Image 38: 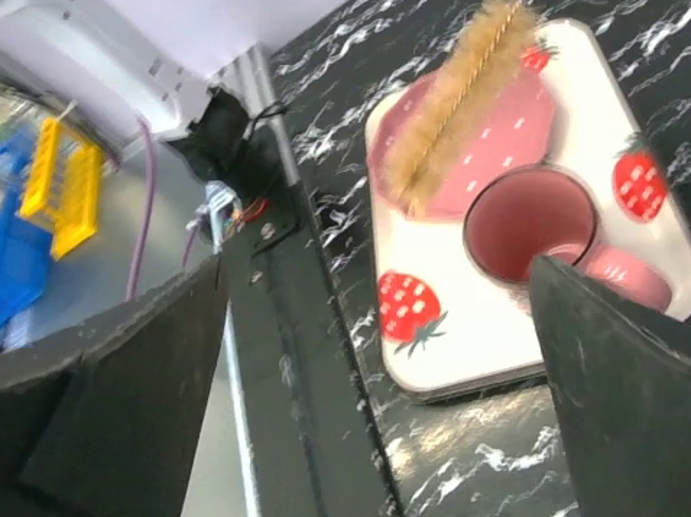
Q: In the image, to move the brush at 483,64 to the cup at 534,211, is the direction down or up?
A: down
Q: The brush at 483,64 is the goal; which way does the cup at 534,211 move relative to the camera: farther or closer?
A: closer
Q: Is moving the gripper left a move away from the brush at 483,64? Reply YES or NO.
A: YES
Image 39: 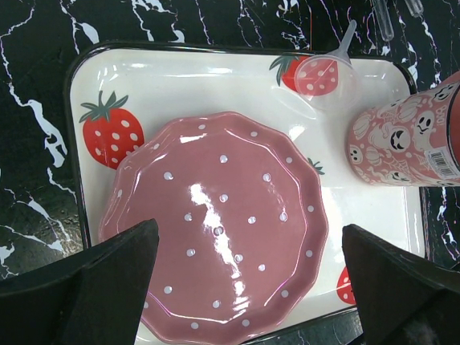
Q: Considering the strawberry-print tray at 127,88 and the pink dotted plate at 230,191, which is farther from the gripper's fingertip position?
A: strawberry-print tray
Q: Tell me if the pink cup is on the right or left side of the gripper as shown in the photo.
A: right
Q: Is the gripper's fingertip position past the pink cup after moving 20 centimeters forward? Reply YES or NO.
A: YES
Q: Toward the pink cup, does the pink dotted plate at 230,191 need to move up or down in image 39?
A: up
